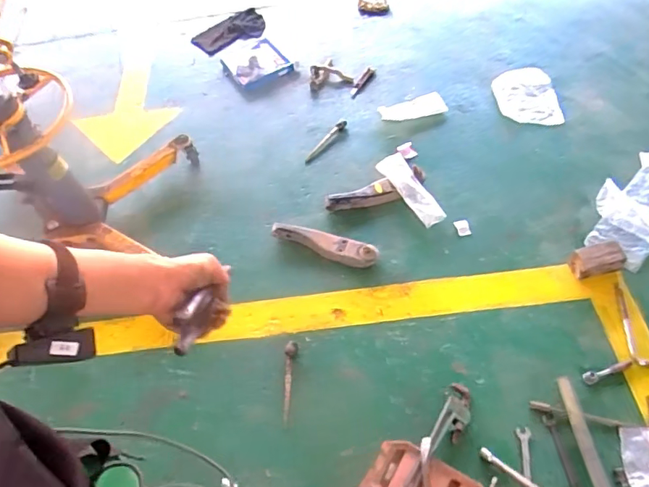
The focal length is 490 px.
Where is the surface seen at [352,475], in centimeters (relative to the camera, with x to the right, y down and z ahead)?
(6.7, 55.8, 119.0)

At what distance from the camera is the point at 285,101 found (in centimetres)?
195.1

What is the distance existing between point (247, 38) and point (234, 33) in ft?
0.254

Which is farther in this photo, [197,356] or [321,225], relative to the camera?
[321,225]

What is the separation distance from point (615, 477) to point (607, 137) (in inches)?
44.48

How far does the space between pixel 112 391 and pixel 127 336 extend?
15.7cm

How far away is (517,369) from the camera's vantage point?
1.325 m

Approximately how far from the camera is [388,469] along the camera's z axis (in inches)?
46.35

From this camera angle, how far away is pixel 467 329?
1385 mm

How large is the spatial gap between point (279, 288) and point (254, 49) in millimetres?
1062

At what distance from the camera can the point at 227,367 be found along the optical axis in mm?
1390

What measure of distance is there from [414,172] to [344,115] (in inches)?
16.48

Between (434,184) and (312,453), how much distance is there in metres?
0.954

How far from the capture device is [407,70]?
6.590 feet

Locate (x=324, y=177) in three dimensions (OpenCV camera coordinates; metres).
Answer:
(-0.001, -0.232, 1.732)

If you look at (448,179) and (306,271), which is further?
(448,179)

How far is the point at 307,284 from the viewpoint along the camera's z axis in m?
1.538

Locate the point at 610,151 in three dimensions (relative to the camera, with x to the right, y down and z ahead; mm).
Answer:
(981, -315, 1696)

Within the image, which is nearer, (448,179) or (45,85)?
(45,85)

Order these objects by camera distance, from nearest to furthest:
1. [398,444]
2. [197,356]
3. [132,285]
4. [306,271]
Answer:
[132,285] → [398,444] → [197,356] → [306,271]

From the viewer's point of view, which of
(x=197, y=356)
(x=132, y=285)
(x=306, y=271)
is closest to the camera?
(x=132, y=285)

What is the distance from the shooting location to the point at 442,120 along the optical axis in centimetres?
184.4

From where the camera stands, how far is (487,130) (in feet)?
5.976
